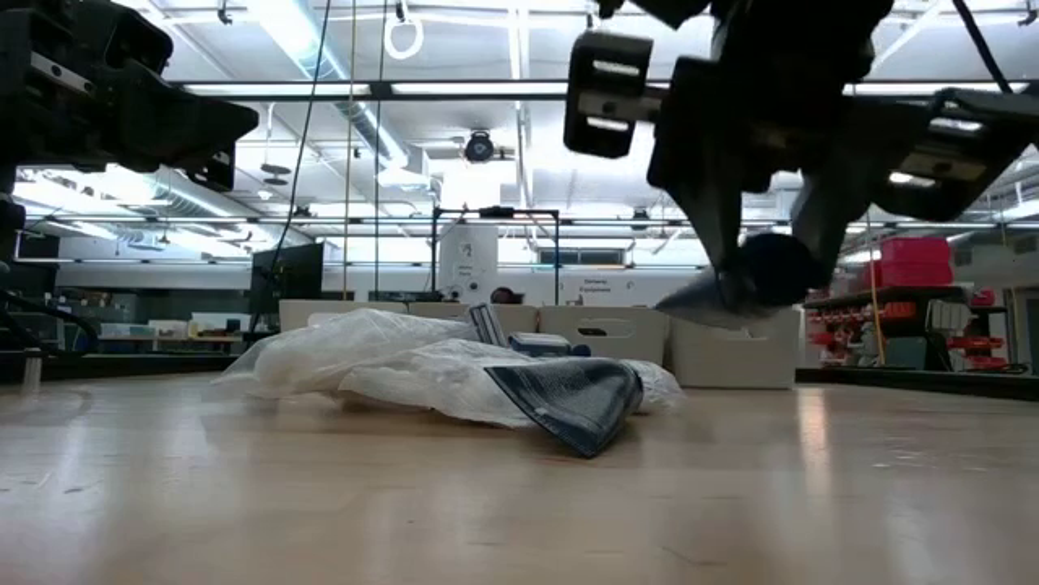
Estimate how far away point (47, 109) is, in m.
0.32
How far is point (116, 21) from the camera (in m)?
0.37
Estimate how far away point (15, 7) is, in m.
0.38
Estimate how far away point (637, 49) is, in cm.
21.5
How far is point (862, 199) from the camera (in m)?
0.23
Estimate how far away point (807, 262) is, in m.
0.19
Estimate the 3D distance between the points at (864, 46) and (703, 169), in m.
0.08
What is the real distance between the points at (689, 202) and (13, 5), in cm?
48.7
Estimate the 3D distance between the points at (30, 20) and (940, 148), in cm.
46.2
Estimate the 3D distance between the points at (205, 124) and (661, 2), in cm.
30.7
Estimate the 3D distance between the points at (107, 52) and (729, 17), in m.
0.41
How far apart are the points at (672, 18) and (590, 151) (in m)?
0.09
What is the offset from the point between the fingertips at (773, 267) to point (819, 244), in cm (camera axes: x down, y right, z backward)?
-0.8, 1.5, 0.1
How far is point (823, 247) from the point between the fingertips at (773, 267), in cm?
1.8
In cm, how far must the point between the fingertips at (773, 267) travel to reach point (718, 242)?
2.1
